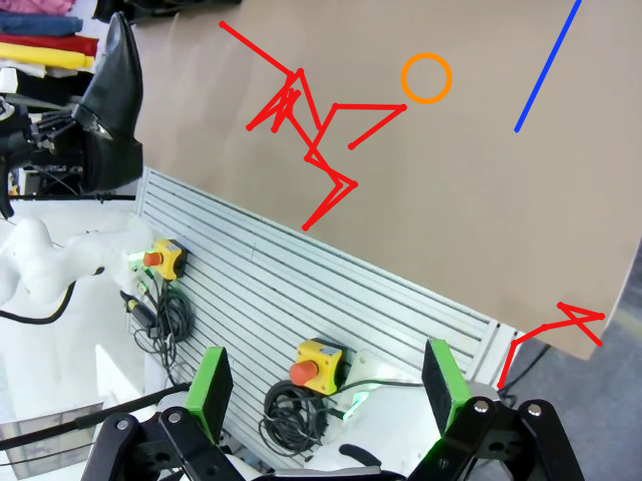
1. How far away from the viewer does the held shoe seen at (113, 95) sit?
Roughly 16.3 inches from the viewpoint.
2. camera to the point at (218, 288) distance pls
It's roughly 32.7 inches from the lens.
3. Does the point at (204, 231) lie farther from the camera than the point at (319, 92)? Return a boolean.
true
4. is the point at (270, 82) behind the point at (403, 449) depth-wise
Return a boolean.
true
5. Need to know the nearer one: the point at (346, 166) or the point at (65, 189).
It's the point at (346, 166).
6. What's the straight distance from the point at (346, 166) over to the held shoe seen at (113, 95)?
Best guess: 13.3 inches.
